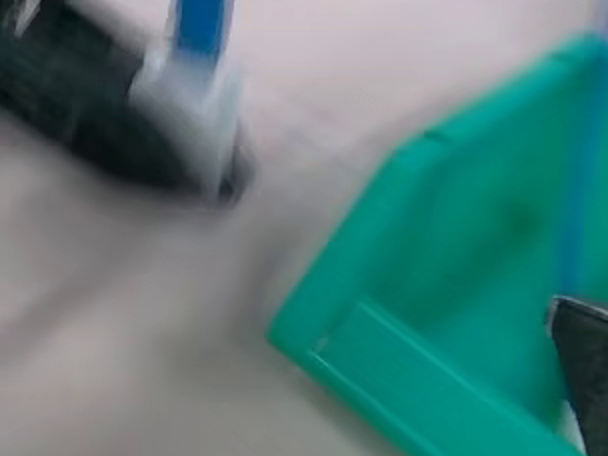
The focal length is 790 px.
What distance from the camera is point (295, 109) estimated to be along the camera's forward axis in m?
0.364

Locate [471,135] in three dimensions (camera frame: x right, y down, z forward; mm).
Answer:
(46, -26, 233)

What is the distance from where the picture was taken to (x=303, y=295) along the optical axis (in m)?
0.221

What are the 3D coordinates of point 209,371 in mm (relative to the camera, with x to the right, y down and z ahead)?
(-29, 44, 239)

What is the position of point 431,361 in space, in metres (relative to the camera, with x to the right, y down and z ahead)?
(0.032, 0.035, 0.212)

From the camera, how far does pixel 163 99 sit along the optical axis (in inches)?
6.98

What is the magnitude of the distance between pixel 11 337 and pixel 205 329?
0.060 meters

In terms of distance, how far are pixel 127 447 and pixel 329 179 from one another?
152 mm

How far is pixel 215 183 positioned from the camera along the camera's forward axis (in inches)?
7.35

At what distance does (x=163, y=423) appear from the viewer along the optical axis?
8.71 inches

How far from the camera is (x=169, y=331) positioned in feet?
0.810

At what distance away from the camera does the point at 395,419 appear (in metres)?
0.217

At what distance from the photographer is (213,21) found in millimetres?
184

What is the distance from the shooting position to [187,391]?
9.14 inches

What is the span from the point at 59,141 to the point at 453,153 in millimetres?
107
